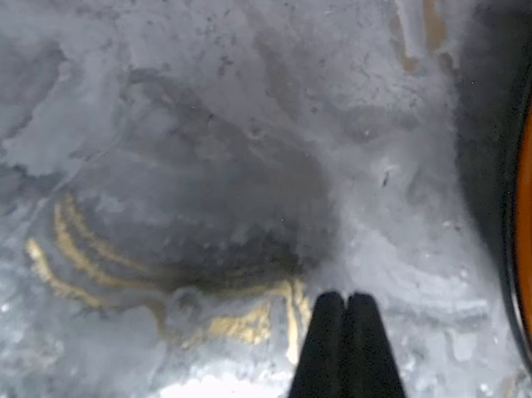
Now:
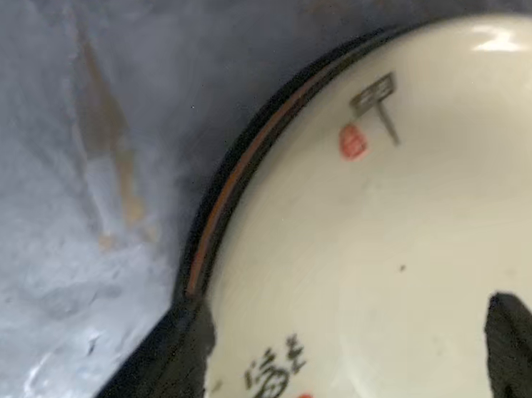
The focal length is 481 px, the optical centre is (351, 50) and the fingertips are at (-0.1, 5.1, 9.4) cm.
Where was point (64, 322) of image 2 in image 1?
[363, 146]
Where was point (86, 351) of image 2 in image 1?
[380, 184]
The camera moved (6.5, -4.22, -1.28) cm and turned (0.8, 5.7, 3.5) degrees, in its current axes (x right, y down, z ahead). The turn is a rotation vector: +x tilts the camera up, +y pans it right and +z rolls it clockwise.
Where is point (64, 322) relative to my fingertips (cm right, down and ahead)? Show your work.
Match in image 1: (363, 146)
Lens distortion: small
Corrected for the turn = (363, 146) rotated by (-0.8, -5.7, -3.5) degrees = (321, 154)
Disparity in x = 321 − 64 = 257 px
Pixels from centre = 321 − 351 = -30 px
Depth = (focal length × move right − pixels from centre × move ahead) ÷ disparity = (481 × 6.5 − (-30) × (-1.28)) ÷ 257 = (3126.5 − 38.4) ÷ 257 = 3088.1 ÷ 257 = 12.0 cm
Right of the camera ≈ -7.2 cm
Down from the camera ≈ 6.4 cm
Offset = (right, down, depth) − fingertips = (-7.2, 6.4, 12.0) − (-0.1, 5.1, 9.4) = (-7.1, 1.3, 2.6) cm
Is that point where the fingertips would close? no
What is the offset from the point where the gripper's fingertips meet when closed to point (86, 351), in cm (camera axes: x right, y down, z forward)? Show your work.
Match in image 1: (380, 184)
Lens distortion: small
Corrected for the turn = (380, 184) rotated by (-0.8, -5.7, -3.5) degrees = (341, 190)
Disparity in x = 341 − 86 = 255 px
Pixels from centre = 341 − 351 = -10 px
Depth = (focal length × move right − pixels from centre × move ahead) ÷ disparity = (481 × 6.5 − (-10) × (-1.28)) ÷ 255 = (3126.5 − 12.8) ÷ 255 = 3113.7 ÷ 255 = 12.2 cm
Right of the camera ≈ -6.7 cm
Down from the camera ≈ 7.2 cm
Offset = (right, down, depth) − fingertips = (-6.7, 7.2, 12.2) − (-0.1, 5.1, 9.4) = (-6.6, 2.1, 2.8) cm
Is that point where the fingertips would close? no
